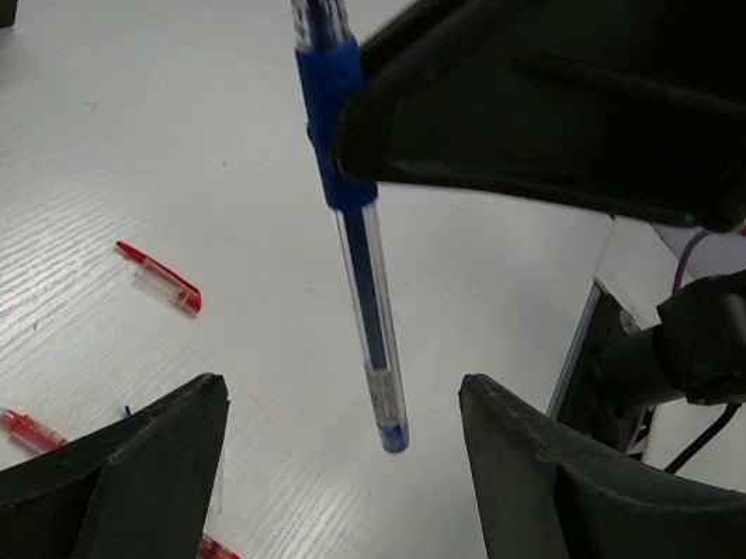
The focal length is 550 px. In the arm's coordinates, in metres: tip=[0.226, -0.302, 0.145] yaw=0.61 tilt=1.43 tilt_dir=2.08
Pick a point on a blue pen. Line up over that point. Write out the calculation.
Blue pen: at (329, 66)
Where the gripper would land: (342, 383)
Error right in the picture ≈ -0.045 m
Error up in the picture ≈ 0.022 m
Picture right, in the arm's axes = (cos(yaw), sin(yaw)) = (cos(0.61), sin(0.61)) = (0.820, 0.573)
Picture up, in the arm's axes = (-sin(yaw), cos(yaw)) = (-0.573, 0.820)
Move = error right × picture right + error up × picture up = -0.045 × (0.820, 0.573) + 0.022 × (-0.573, 0.820) = (-0.050, -0.008) m
Goal = tip + move = (0.226, -0.302) + (-0.050, -0.008) = (0.176, -0.310) m
Length of the move = √((-0.050)² + (-0.008)²) = 0.051 m
Already lined up (within 0.02 m)? 0.051 ≥ 0.02, so no
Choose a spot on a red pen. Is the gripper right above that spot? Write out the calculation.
Red pen: at (155, 273)
Where the gripper would land: (342, 383)
Error right in the picture ≈ -0.031 m
Error up in the picture ≈ 0.100 m
Picture right, in the arm's axes = (cos(yaw), sin(yaw)) = (cos(0.61), sin(0.61)) = (0.820, 0.573)
Picture up, in the arm's axes = (-sin(yaw), cos(yaw)) = (-0.573, 0.820)
Move = error right × picture right + error up × picture up = -0.031 × (0.820, 0.573) + 0.100 × (-0.573, 0.820) = (-0.083, 0.064) m
Goal = tip + move = (0.226, -0.302) + (-0.083, 0.064) = (0.143, -0.238) m
Length of the move = √((-0.083)² + 0.064²) = 0.105 m
Lined up (within 0.02 m)? 0.105 ≥ 0.02, so no
